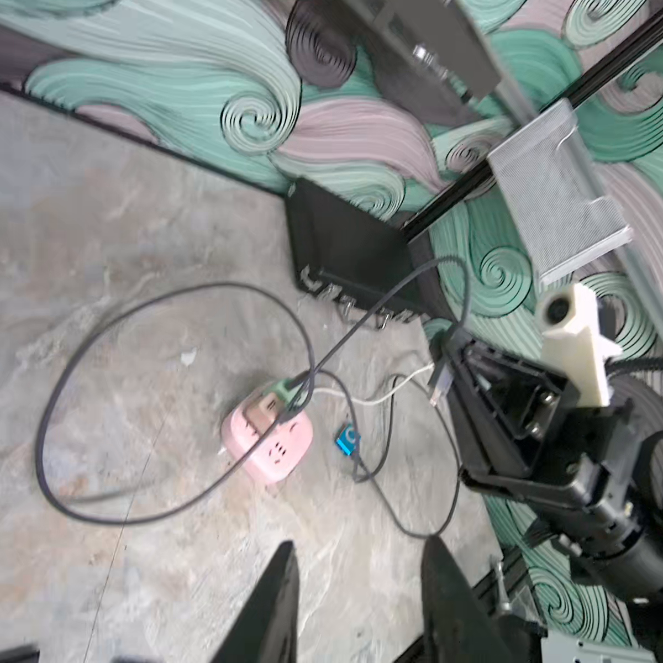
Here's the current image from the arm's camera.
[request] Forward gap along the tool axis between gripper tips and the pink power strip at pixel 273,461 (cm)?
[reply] 27.2 cm.
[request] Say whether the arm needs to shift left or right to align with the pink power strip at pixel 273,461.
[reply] Left.
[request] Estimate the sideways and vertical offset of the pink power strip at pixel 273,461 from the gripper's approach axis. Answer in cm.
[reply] Left by 10.3 cm, then down by 23.4 cm.
